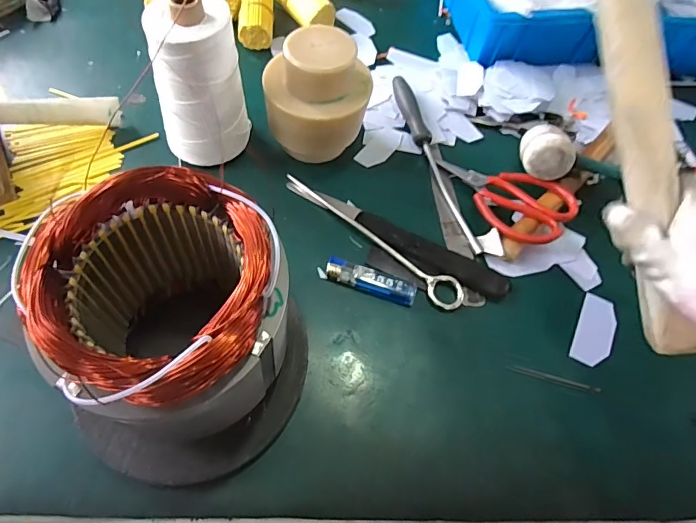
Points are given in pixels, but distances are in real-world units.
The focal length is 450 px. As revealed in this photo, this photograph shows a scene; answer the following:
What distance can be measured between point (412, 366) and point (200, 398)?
223mm

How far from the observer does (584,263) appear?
479mm

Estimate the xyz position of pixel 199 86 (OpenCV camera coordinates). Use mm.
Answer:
(-138, -162, 394)

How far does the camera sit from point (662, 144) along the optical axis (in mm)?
331

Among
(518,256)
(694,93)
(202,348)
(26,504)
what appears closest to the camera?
(202,348)

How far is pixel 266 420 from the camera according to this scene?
368 mm

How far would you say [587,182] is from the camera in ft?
1.725

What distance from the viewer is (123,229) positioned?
0.289 metres

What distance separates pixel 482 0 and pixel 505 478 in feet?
1.697

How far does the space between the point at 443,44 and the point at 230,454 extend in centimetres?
57.8

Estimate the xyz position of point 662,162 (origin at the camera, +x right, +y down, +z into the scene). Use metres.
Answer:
(0.214, -0.070, 0.334)

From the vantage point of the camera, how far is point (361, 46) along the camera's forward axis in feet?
1.993

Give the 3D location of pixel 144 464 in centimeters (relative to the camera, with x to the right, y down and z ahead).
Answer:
(-15.5, 15.2, 33.9)

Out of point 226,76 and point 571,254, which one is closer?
point 226,76

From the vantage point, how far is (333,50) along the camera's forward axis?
0.420 m

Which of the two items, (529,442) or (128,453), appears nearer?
(128,453)

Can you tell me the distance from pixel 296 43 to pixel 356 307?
26.0cm

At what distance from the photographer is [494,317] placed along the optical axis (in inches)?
17.43

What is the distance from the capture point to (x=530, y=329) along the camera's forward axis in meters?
0.442

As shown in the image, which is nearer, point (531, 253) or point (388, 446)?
point (388, 446)

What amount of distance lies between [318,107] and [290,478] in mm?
333

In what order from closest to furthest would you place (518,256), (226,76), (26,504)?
(26,504) → (226,76) → (518,256)

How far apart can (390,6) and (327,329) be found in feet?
1.689
